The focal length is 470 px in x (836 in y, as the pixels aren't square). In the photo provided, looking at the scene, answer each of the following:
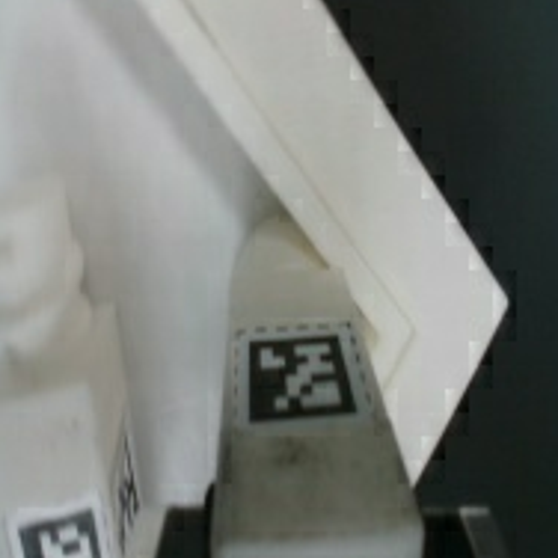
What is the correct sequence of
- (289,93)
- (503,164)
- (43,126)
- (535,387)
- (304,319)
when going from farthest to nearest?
(535,387), (503,164), (43,126), (289,93), (304,319)

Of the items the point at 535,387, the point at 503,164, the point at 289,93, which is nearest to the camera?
the point at 289,93

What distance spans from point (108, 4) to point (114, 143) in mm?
23

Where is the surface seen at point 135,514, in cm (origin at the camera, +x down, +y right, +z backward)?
(4.5, -4.9, -16.0)

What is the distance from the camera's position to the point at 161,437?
0.17m

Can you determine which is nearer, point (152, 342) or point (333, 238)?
point (333, 238)

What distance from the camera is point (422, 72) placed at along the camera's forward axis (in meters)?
0.15

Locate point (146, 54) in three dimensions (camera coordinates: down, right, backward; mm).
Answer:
(-37, -39, -139)

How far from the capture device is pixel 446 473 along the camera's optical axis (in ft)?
0.60

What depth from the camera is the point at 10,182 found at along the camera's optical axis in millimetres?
142

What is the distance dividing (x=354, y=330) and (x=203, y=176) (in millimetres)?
71

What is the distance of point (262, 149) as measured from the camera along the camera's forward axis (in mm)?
122

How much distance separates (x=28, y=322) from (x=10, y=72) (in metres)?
0.04

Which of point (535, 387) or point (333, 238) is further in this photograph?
point (535, 387)

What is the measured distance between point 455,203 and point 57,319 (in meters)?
0.13

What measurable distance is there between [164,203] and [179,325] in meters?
0.02

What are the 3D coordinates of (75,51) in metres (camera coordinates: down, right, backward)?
(-0.037, -0.059, -0.137)

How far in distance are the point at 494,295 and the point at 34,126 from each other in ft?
0.45

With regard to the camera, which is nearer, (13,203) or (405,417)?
(13,203)

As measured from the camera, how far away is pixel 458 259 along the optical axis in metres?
0.14

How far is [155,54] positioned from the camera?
0.457ft

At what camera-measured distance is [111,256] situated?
0.493 feet

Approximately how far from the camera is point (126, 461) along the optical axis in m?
0.15
